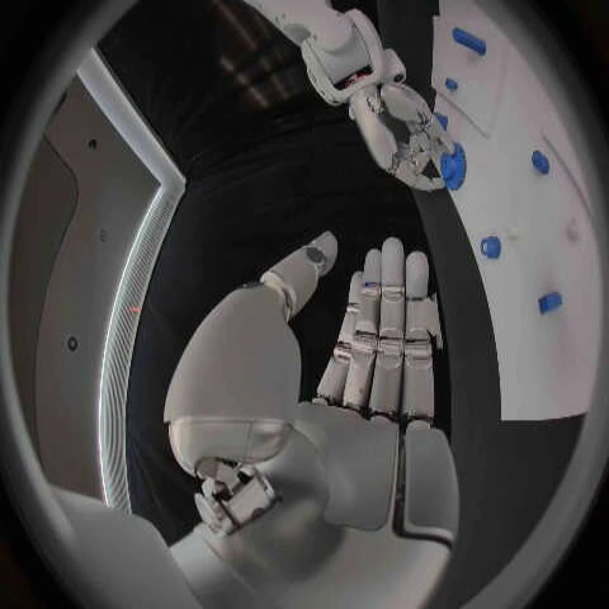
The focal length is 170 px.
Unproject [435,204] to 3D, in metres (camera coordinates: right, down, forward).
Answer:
(0.267, -0.167, 0.278)

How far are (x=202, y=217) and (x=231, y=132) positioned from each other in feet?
2.12

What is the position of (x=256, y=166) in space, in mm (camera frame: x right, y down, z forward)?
(-351, -771, 1030)

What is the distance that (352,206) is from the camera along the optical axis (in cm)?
69.6

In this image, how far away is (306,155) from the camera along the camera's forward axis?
0.92m

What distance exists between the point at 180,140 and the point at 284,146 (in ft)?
3.10

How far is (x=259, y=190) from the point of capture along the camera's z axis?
0.92 m

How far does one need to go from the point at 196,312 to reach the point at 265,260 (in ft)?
1.37

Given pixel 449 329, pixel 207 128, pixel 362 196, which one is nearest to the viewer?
pixel 449 329

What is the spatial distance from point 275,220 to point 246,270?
0.25 metres

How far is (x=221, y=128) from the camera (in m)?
1.01

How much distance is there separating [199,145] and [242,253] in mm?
1128

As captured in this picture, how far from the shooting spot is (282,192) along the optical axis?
0.86 meters

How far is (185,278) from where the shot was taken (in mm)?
865

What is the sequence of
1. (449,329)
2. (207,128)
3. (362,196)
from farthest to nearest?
(207,128) > (362,196) > (449,329)

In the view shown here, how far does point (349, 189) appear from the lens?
732mm

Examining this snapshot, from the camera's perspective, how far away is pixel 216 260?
832 mm

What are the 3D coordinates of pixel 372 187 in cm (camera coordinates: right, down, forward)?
(30.0, -43.8, 69.9)

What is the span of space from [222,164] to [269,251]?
43.23 inches

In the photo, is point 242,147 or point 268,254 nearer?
point 268,254

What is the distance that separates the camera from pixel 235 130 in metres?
1.05

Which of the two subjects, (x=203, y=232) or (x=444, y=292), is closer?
(x=444, y=292)

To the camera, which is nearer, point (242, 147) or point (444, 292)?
point (444, 292)
